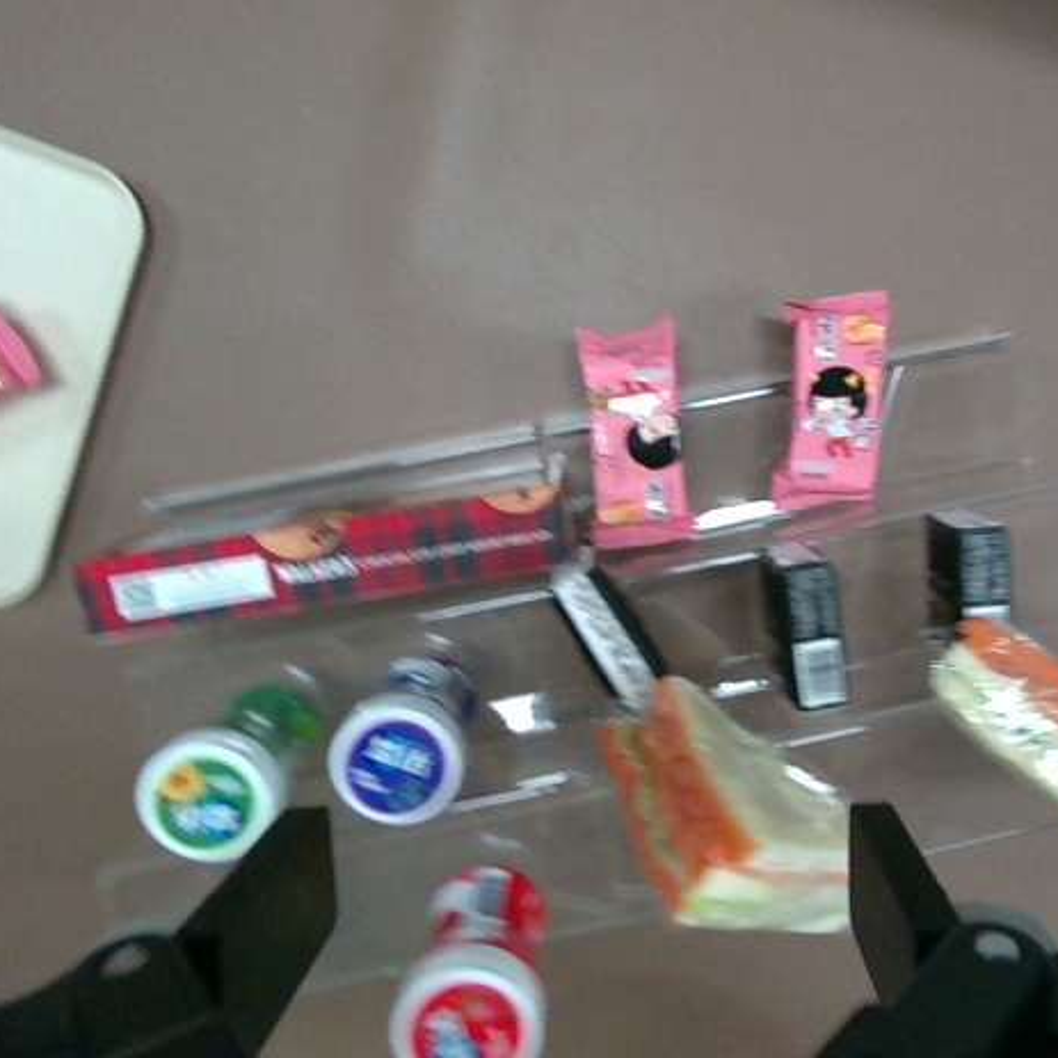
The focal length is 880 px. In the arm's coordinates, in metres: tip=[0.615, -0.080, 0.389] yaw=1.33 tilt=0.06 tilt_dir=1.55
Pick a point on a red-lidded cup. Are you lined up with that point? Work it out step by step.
Red-lidded cup: at (467, 997)
Spot straight below the gripper: (605, 535)
Offset right in the picture: about -0.055 m
Offset up in the picture: about -0.152 m
Picture right, in the arm's axes = (cos(yaw), sin(yaw)) = (cos(1.33), sin(1.33)) = (0.238, 0.971)
Picture up, in the arm's axes = (-sin(yaw), cos(yaw)) = (-0.971, 0.238)
Move = offset right * picture right + offset up * picture up = -0.055 * (0.238, 0.971) + (-0.152) * (-0.971, 0.238) = (0.135, -0.090) m
New position = tip + move = (0.615, -0.080) + (0.135, -0.090) = (0.750, -0.170) m
Length of the move = sqrt(0.135^2 + (-0.090)^2) = 0.162 m
Lined up (within 0.02 m)? 0.162 >= 0.02, so no
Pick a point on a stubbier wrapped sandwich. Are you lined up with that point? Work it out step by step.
Stubbier wrapped sandwich: at (725, 810)
Spot straight below the gripper: (605, 535)
Offset right in the picture: about 0.042 m
Offset up in the picture: about -0.076 m
Picture right, in the arm's axes = (cos(yaw), sin(yaw)) = (cos(1.33), sin(1.33)) = (0.238, 0.971)
Picture up, in the arm's axes = (-sin(yaw), cos(yaw)) = (-0.971, 0.238)
Move = offset right * picture right + offset up * picture up = 0.042 * (0.238, 0.971) + (-0.076) * (-0.971, 0.238) = (0.084, 0.023) m
New position = tip + move = (0.615, -0.080) + (0.084, 0.023) = (0.699, -0.057) m
Length of the move = sqrt(0.084^2 + 0.023^2) = 0.087 m
Lined up (within 0.02 m)? 0.087 >= 0.02, so no
